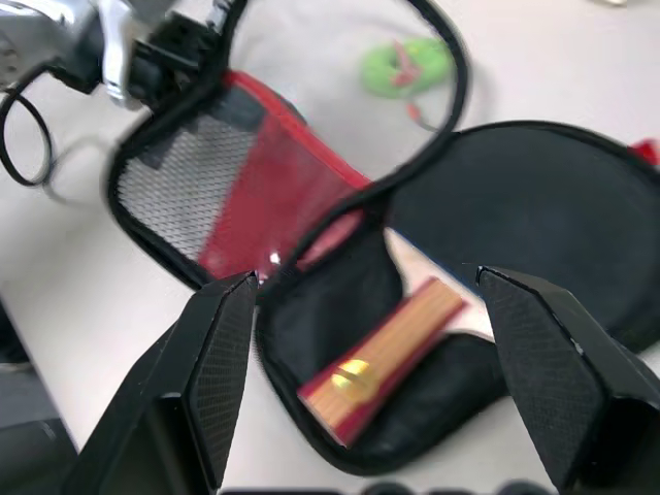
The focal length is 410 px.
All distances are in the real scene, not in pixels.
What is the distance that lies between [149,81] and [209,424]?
10.41 inches

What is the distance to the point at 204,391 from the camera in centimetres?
6.6

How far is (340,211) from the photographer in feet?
0.85

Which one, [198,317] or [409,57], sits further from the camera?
[409,57]

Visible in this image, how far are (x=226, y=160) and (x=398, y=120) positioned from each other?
0.451ft

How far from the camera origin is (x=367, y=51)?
1.187 ft

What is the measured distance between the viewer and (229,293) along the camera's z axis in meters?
0.08

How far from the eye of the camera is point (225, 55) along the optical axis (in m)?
0.29

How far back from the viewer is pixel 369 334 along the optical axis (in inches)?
8.62

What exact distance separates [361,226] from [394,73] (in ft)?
0.54

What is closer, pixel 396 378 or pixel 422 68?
pixel 396 378

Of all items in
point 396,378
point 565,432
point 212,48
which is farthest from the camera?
point 212,48

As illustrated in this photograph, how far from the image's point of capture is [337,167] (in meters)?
0.28

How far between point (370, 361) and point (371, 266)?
0.06 m

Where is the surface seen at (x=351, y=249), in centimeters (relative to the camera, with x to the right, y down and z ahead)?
(1.6, 0.1, 25.2)

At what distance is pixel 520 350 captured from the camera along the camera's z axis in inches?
3.31

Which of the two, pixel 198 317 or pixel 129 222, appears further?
pixel 129 222

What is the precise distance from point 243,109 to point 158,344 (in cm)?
25.1

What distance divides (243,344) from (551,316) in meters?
0.06

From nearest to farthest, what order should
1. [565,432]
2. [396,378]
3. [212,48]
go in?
[565,432]
[396,378]
[212,48]

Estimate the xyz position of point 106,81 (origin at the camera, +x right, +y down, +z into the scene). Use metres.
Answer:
(-0.142, -0.108, 0.262)

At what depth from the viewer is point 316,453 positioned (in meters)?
0.21

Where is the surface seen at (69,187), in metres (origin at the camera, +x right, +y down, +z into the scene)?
(-0.219, -0.052, 0.347)
